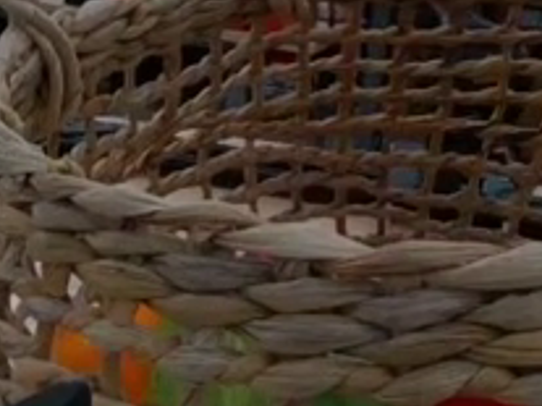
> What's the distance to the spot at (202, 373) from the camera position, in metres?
About 0.167 metres from the camera.
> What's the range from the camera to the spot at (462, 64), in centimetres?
37.4 centimetres or so.
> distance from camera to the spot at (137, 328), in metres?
About 0.174 metres.
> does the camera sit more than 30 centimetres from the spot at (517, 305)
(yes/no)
No.
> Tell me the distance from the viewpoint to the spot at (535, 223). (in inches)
Its depth is about 15.1 inches.
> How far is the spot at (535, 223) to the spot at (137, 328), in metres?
It's about 0.259 metres.
